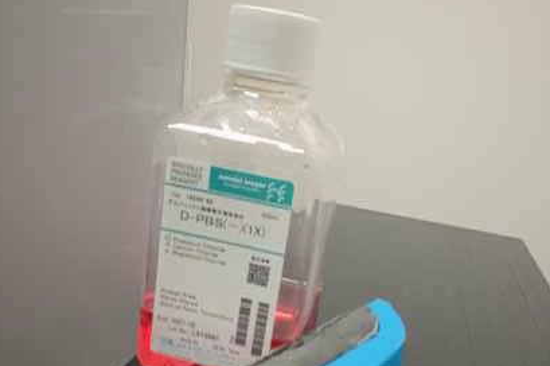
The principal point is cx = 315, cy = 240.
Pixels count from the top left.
Q: What is the position of the lid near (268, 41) expressed in the camera frame? Axes: x right, y down, z forward. Answer in millimeters.
A: [-20, -84, 245]
